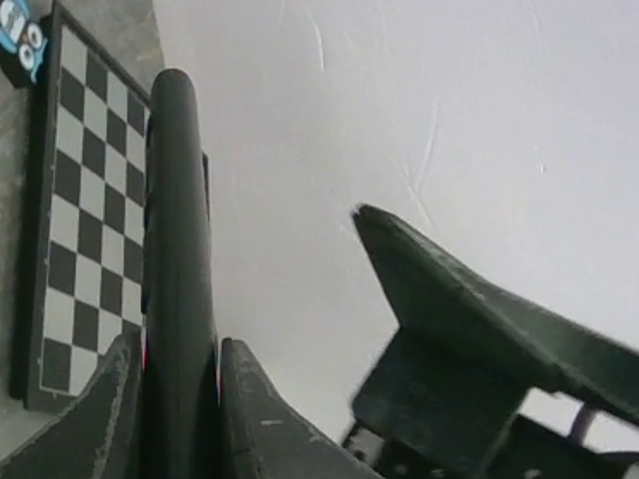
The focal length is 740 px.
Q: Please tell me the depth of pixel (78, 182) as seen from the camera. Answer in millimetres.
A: 555 mm.
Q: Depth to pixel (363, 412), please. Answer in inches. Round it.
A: 11 in.
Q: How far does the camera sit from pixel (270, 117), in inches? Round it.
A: 33 in.
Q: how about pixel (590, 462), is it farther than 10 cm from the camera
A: Yep.
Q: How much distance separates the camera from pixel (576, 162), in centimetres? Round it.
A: 79 cm.
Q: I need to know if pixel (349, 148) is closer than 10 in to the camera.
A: Nope.
